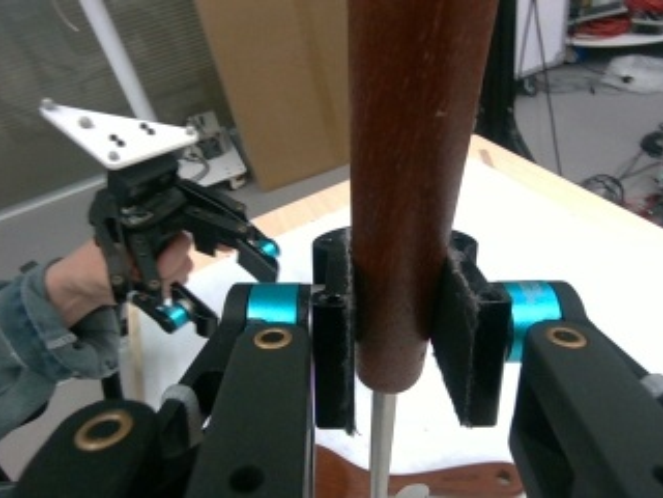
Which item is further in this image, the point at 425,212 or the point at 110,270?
the point at 110,270

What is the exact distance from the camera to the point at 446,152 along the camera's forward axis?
0.225 ft

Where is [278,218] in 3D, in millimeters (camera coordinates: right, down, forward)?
(-77, -44, 667)

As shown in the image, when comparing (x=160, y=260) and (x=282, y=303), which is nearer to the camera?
(x=282, y=303)

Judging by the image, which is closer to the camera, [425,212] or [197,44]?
[425,212]

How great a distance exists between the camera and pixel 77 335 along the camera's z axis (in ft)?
1.306

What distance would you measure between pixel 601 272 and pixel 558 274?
41 millimetres

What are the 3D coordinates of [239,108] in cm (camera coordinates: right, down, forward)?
(-37.3, -56.7, 183.3)

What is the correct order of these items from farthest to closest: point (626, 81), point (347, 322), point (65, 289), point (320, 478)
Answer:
point (626, 81), point (65, 289), point (320, 478), point (347, 322)

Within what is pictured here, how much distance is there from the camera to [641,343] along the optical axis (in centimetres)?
37.0

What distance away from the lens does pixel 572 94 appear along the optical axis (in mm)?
2238

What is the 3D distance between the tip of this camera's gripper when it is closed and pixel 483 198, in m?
0.509

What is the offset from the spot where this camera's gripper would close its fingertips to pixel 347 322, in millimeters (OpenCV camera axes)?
(-9, 6, -37)

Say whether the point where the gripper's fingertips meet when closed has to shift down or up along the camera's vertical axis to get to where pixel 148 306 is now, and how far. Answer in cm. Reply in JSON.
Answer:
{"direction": "down", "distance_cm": 3.1}

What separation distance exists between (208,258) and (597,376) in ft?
1.931

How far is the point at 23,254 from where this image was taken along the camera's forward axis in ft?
6.955

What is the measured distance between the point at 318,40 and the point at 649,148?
1.375 m

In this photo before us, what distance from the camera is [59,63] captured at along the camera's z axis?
2.188m

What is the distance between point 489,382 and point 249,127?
6.294 ft

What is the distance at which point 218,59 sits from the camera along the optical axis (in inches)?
67.39

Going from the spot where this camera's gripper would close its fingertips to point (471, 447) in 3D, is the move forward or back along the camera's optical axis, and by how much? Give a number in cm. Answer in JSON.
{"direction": "forward", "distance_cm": 22.4}

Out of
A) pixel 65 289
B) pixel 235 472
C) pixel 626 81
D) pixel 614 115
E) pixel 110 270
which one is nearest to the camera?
pixel 235 472

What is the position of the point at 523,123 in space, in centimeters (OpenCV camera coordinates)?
(91.8, -60.2, 212.5)

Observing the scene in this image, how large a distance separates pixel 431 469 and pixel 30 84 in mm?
2585

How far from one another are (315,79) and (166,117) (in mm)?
1024

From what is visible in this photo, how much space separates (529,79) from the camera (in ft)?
7.616

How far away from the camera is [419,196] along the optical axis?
2.87 inches
